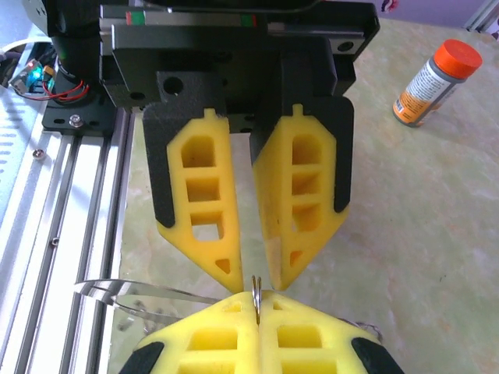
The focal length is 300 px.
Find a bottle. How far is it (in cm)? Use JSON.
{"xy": [456, 60], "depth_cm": 35.2}
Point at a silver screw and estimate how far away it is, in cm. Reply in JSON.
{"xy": [75, 120], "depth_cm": 32.1}
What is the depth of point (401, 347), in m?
0.283
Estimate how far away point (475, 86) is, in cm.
53.4
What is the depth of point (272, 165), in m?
0.115
